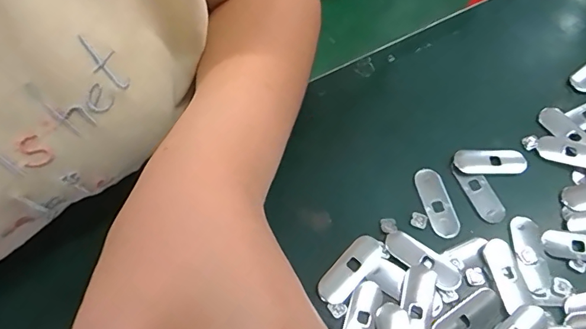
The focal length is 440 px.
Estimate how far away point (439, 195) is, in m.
0.296
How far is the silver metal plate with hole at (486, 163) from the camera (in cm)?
31.3
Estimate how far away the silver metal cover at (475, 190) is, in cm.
30.4
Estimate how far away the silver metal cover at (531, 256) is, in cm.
28.1
